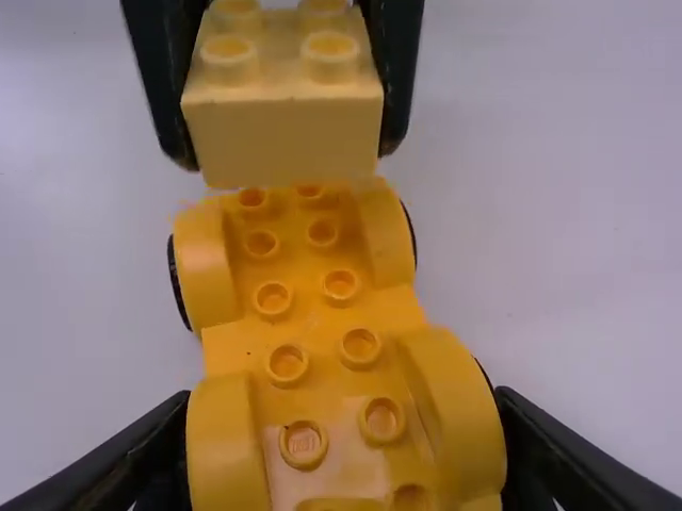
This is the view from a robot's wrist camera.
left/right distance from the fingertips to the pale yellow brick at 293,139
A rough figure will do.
I'd say 9 mm to the left.
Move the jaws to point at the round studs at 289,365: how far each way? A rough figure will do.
Slide 12 mm to the left and 16 mm up.
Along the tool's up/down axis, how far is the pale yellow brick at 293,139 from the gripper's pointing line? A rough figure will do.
About 60 mm up.
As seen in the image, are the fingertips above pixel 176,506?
Yes.
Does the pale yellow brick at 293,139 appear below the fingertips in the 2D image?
No.
